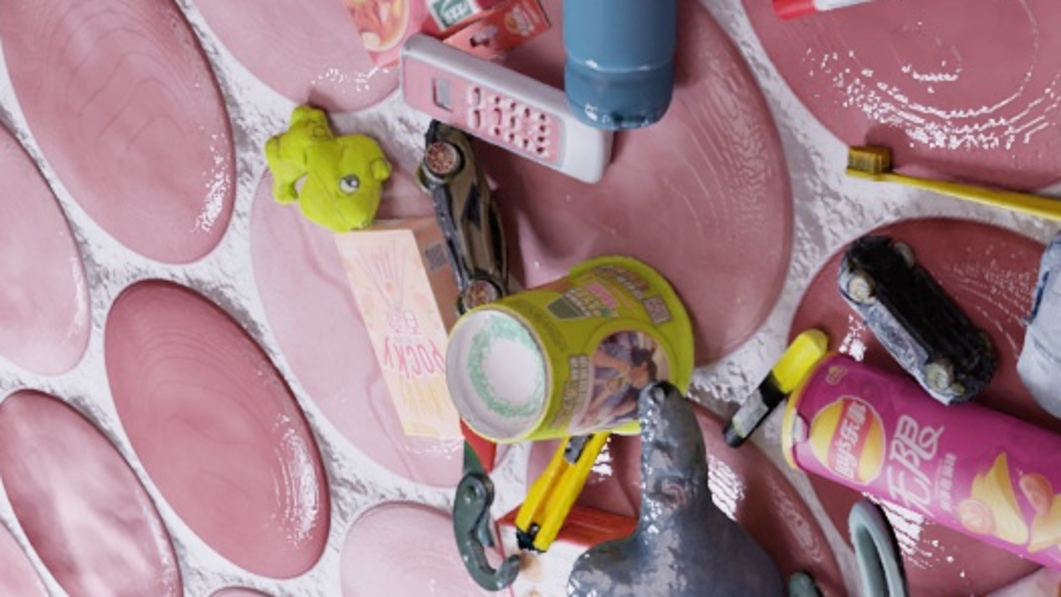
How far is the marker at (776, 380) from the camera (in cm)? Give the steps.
Edge pixels: (823, 331), (728, 445)
True span across the line of sight ≈ 8.8 cm
Span in the image = √((823 - 728)² + (445 - 331)²) = 148 px
Focal length ≈ 1850 px
Depth = focal length × true span / span in the image = 1850 × 8.8 / 148 = 110.0 cm
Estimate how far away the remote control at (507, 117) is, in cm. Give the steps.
Edge pixels: (400, 65), (610, 153)
True span across the line of sight ≈ 13.5 cm
Span in the image = √((610 - 400)² + (153 - 65)²) = 228 px
Depth = focal length × true span / span in the image = 1850 × 13.5 / 228 = 109.5 cm
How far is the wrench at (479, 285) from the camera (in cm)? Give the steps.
Edge pixels: (467, 157), (496, 590)
True span across the line of sight ≈ 28.8 cm
Span in the image = √((496 - 467)² + (590 - 157)²) = 434 px
Depth = focal length × true span / span in the image = 1850 × 28.8 / 434 = 122.8 cm
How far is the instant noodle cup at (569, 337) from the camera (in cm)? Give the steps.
Edge pixels: (446, 348), (695, 348)
True span across the line of sight ≈ 14.7 cm
Span in the image = 695 - 446 = 249 px
Depth = focal length × true span / span in the image = 1850 × 14.7 / 249 = 109.2 cm
